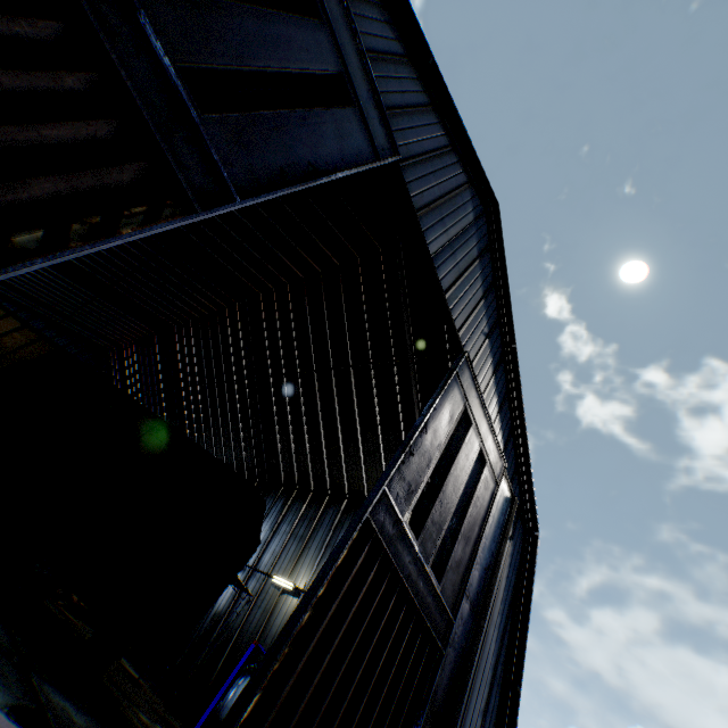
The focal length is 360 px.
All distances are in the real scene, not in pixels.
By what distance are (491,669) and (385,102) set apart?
16.1 meters

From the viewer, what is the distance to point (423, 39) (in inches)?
414

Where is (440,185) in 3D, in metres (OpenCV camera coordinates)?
(2.38, -5.52, 11.28)

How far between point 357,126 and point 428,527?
30.1ft

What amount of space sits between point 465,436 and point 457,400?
1.10m

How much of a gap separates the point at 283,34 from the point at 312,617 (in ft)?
32.6

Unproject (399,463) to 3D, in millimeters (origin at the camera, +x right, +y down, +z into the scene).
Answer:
(779, 2163, 7910)

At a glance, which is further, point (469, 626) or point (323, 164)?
point (469, 626)

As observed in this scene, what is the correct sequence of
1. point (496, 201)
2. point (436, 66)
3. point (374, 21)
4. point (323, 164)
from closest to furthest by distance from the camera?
point (323, 164), point (374, 21), point (436, 66), point (496, 201)

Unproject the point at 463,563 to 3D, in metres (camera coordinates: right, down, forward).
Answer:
(2.65, 5.31, 9.68)

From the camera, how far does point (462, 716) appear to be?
30.3ft

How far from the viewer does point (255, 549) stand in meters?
10.8

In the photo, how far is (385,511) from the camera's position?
736cm

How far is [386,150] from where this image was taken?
28.7 feet

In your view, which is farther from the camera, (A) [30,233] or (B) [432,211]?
(B) [432,211]

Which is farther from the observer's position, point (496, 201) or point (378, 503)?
point (496, 201)

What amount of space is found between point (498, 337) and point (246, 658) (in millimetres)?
14741

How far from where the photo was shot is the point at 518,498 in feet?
45.5

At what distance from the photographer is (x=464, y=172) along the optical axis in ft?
42.3

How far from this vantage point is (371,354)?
1884 centimetres

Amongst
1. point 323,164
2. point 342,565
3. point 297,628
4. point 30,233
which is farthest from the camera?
point 323,164

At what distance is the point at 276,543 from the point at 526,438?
1504 cm

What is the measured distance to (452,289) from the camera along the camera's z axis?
440 inches
